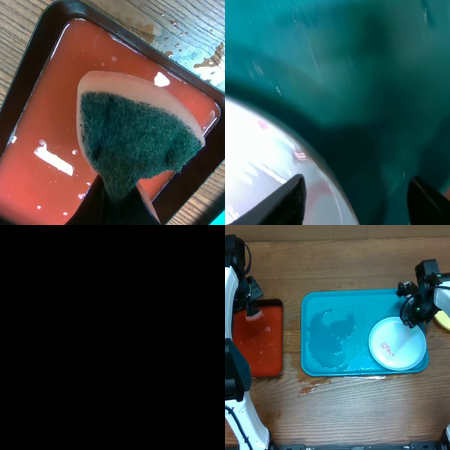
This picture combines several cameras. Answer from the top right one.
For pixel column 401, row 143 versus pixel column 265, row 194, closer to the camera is pixel column 401, row 143.
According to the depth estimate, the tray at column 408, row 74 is 9 cm from the camera.
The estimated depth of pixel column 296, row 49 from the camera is 10 cm.
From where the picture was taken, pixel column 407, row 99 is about 10 cm away.
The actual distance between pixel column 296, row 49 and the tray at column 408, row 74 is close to 5 cm.
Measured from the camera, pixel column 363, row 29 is 9 cm away.
